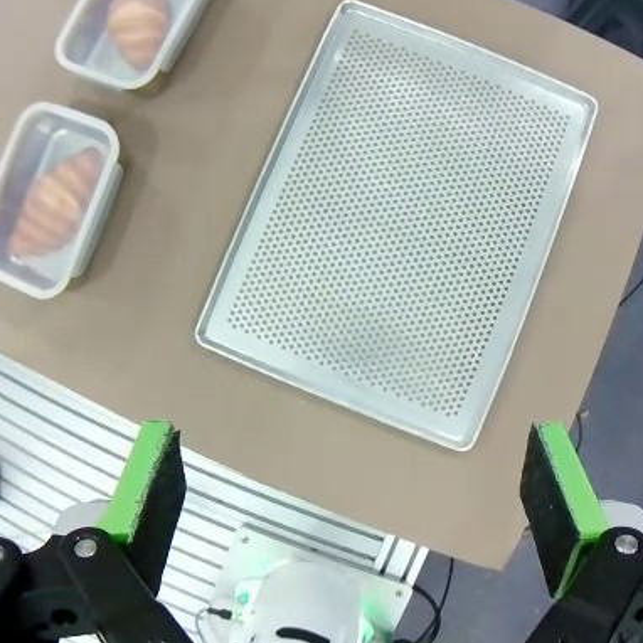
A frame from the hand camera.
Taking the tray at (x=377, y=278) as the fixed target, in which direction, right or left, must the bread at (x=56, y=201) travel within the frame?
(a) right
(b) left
(a)
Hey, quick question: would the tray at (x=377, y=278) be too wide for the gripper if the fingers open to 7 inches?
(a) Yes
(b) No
(a)
